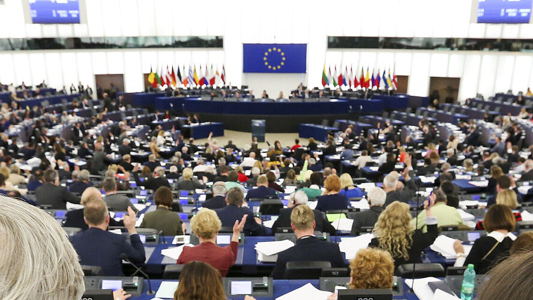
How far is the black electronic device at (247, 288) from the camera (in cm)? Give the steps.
Edge pixels: (224, 288), (273, 287)
Actual span ≈ 36.6 cm
Apparent span = √((273 − 224)² + (288 − 287)²) = 49 px
Focal length ≈ 500 px
Distance from the camera = focal length × actual span ÷ apparent span = 500 × 36.6 ÷ 49 = 373.5 cm
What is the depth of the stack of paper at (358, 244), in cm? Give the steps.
Edge pixels: (338, 242), (373, 236)
Actual span ≈ 36.4 cm
Apparent span = √((373 − 338)² + (242 − 236)²) = 36 px
Distance from the camera = focal length × actual span ÷ apparent span = 500 × 36.4 ÷ 36 = 505.6 cm
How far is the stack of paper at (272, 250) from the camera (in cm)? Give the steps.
Edge pixels: (253, 248), (294, 244)
Actual span ≈ 39.4 cm
Apparent span = √((294 − 253)² + (248 − 244)²) = 41 px
Distance from the camera = focal length × actual span ÷ apparent span = 500 × 39.4 ÷ 41 = 480.5 cm
